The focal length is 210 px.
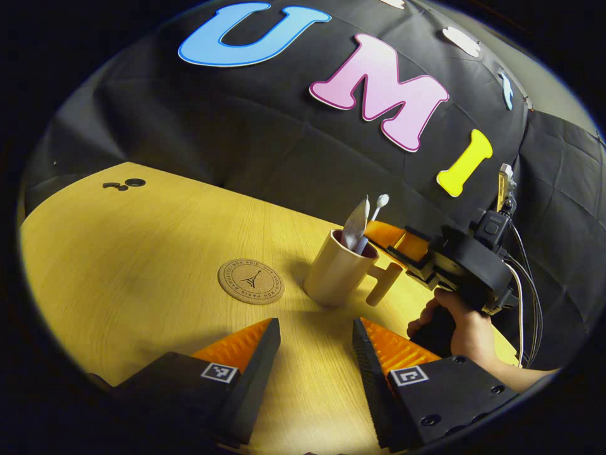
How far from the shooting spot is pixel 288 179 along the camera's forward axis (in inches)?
19.97

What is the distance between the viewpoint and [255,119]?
38.6 cm

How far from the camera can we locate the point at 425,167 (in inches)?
19.81

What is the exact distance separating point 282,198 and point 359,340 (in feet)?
1.57

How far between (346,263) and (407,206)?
475 millimetres

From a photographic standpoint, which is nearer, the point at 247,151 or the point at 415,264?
the point at 415,264

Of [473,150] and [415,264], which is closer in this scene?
[415,264]

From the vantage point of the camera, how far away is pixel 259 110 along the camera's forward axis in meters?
0.37

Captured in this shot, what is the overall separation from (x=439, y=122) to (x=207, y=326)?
0.71 meters

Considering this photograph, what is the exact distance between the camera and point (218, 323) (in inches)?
6.78

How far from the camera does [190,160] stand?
1.424 ft

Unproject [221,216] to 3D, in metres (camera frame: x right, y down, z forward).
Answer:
(-0.164, -0.026, 0.384)

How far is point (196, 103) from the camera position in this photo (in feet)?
1.08

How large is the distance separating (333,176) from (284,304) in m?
0.39

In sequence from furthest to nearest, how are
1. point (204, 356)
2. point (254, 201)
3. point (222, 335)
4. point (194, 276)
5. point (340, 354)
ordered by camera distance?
point (254, 201)
point (194, 276)
point (340, 354)
point (222, 335)
point (204, 356)

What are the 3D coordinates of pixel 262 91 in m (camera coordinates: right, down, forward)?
(-0.097, -0.334, 0.339)

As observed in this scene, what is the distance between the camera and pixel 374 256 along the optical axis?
263 millimetres

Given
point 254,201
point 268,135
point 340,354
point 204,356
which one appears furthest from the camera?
point 254,201

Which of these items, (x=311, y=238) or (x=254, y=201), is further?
(x=254, y=201)

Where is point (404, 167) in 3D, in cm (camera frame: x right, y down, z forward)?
(28.5, -19.7, 50.2)

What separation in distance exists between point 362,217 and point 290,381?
0.740 feet

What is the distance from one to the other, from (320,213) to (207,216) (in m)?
0.33

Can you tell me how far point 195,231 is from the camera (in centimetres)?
29.8
